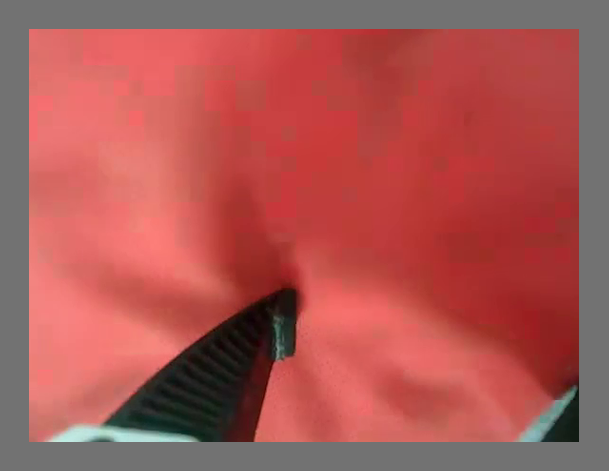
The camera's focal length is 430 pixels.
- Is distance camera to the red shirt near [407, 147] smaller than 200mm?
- Yes.
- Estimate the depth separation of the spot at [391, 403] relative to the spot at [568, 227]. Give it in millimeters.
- 22mm.
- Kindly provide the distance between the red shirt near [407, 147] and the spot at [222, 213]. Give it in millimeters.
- 52mm.
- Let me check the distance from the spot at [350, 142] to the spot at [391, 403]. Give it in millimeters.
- 82mm.
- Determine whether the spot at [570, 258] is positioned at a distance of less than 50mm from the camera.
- No.
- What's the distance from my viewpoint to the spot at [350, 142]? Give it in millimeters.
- 106mm.
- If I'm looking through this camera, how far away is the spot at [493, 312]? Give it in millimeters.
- 118mm.
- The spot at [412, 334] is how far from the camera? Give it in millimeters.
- 122mm.
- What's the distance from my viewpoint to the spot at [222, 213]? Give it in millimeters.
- 118mm.
